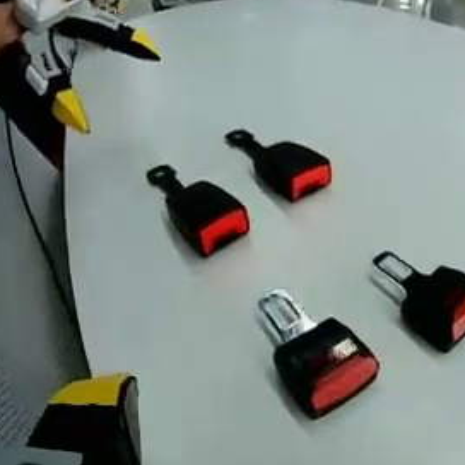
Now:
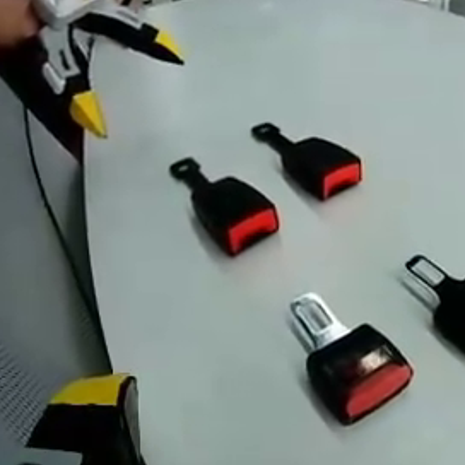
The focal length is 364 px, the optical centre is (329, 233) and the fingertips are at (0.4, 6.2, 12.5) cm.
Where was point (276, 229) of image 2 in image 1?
[246, 231]
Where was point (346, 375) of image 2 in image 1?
[313, 369]
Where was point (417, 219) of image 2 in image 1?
[388, 216]
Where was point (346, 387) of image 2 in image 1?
[313, 380]
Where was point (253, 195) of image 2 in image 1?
[225, 198]
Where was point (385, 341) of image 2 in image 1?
[350, 334]
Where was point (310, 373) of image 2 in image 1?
[278, 367]
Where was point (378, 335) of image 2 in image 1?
[344, 329]
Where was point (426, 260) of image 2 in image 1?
[393, 256]
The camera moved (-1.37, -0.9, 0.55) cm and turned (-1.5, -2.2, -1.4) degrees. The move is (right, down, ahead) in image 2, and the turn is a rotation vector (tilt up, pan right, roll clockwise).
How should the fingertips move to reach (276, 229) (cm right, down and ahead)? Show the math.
In image 1: (246, 231)
Lens distortion: too large to triangulate
Depth ≈ 30.3 cm
Right of the camera = (x − centre x) × depth / focal length = (276 − 329) × 30.3 / 364 = -4.4 cm
Down from the camera = (y − centre y) × depth / focal length = (229 − 233) × 30.3 / 364 = -0.3 cm
Offset = (right, down, depth) − fingertips = (-4.4, -0.3, 30.3) − (0.4, 6.2, 12.5) = (-4.8, -6.5, 17.8) cm
Between the fingers? no
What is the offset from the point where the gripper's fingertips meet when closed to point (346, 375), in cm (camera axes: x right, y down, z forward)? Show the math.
In image 1: (313, 369)
Lens distortion: too large to triangulate
Depth ≈ 19.8 cm
Right of the camera ≈ 1.0 cm
Down from the camera ≈ 8.2 cm
Offset = (right, down, depth) − fingertips = (1.0, 8.2, 19.8) − (0.4, 6.2, 12.5) = (0.6, 2.0, 7.3) cm
Between the fingers? no
